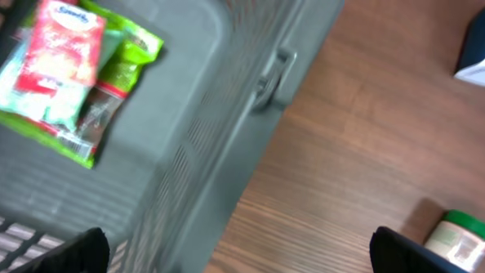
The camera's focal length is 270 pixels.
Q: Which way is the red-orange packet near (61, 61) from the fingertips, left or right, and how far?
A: left: 183 mm
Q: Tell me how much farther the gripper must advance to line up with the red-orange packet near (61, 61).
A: about 207 mm
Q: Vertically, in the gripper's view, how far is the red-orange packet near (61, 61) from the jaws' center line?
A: up: 33 mm
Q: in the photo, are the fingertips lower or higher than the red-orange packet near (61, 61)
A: lower
